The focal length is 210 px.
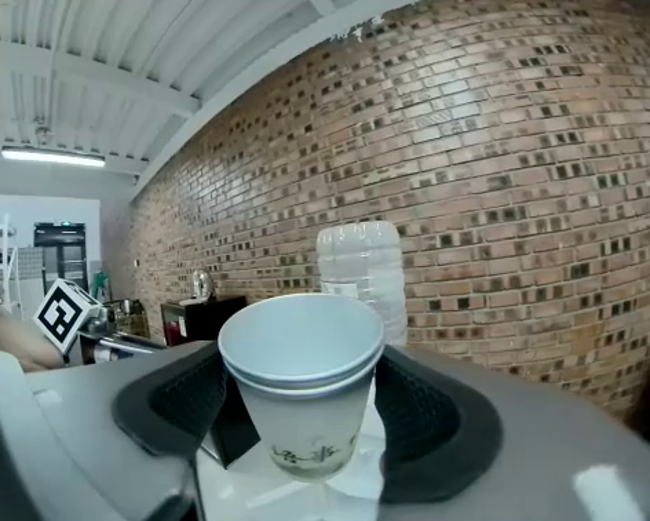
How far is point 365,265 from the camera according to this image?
1.693 feet

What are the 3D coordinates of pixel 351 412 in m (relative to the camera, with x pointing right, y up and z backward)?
(0.013, -0.066, -0.081)

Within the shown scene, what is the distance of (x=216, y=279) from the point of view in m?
1.384

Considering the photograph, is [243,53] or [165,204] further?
[165,204]

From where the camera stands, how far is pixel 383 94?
2.506ft

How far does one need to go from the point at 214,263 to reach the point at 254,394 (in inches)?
60.19

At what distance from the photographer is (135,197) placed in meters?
2.338

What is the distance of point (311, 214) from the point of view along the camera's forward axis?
3.235ft

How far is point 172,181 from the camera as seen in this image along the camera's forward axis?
1670 mm

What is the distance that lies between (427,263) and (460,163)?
15.87 inches

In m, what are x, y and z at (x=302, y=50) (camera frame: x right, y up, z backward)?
(-0.099, 1.246, -0.896)

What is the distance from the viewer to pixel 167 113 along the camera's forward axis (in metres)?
1.524

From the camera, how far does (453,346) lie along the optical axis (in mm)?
750

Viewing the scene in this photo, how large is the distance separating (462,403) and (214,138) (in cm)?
181.5

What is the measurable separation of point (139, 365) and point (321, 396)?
6.2cm

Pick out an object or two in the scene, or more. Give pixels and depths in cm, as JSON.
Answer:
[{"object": "white paper cup", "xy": [305, 379], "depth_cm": 6.4}]

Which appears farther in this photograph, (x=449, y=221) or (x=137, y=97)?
(x=137, y=97)

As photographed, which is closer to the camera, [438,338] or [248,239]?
[438,338]
